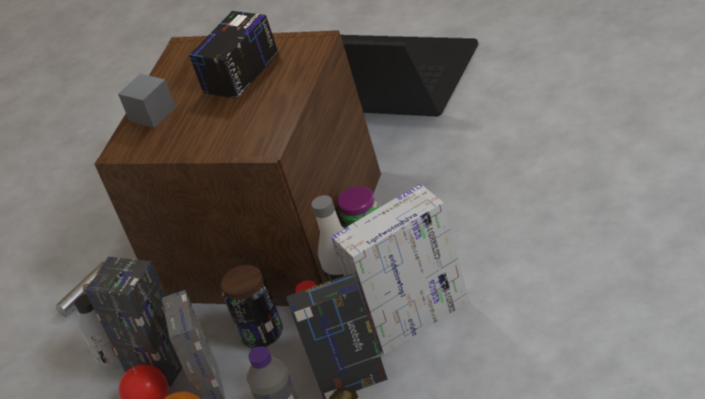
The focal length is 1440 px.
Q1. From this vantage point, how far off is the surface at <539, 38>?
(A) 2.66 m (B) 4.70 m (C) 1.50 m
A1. A

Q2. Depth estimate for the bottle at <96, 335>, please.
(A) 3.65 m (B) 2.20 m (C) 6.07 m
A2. B

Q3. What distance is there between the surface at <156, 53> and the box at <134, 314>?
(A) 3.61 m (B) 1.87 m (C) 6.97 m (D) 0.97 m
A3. D

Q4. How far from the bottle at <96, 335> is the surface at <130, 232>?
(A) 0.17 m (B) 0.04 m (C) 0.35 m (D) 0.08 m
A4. A

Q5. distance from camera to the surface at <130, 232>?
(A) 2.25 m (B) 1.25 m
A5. A

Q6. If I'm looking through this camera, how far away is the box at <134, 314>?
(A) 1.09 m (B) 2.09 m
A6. B

